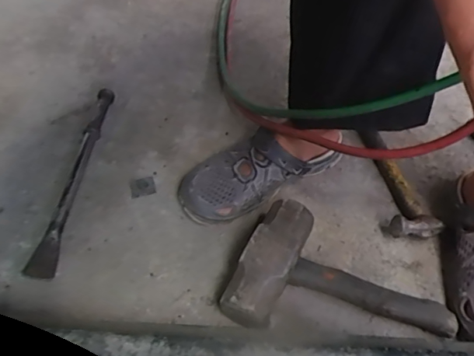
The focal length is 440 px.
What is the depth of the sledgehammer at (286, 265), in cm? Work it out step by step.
Edges: (270, 207), (455, 335)
True size across the line of sight: about 26.3 cm
Apparent size = sqrt((455 - 270)^2 + (335 - 207)^2) = 225 px
Distance from the camera = focal length * true size / apparent size = 440 * 26.3 / 225 = 51.4 cm
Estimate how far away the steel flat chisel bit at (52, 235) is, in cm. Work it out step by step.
Edges: (113, 92), (34, 277)
True size across the line of sight: about 30.7 cm
Apparent size = sqrt((113 - 34)^2 + (277 - 92)^2) = 201 px
Distance from the camera = focal length * true size / apparent size = 440 * 30.7 / 201 = 67.2 cm
